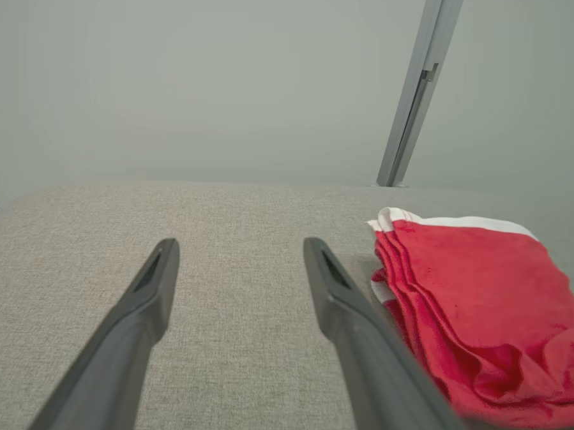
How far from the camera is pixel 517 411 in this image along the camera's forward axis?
0.159 meters

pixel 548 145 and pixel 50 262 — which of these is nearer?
pixel 50 262

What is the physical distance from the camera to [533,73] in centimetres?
71.3

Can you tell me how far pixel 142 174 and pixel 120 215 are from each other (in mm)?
454

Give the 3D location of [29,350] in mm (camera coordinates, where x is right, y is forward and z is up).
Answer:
(-172, 182, -91)

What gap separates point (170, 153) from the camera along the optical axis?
0.718 m

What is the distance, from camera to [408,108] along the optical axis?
2.377 feet

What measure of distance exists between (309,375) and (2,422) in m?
0.177

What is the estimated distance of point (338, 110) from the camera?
2.328 feet

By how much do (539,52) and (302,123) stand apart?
1.664 ft

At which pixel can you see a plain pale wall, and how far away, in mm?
[159, 78], 639 mm

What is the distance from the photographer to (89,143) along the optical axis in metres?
0.686

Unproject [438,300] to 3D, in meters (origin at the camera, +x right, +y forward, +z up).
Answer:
(0.087, 0.189, -0.050)

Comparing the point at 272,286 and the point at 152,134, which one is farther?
the point at 152,134

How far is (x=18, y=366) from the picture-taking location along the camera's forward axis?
172 millimetres

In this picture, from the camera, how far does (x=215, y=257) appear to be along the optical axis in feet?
0.903

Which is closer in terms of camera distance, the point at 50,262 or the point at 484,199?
the point at 50,262

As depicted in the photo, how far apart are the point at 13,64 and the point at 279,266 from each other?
752mm
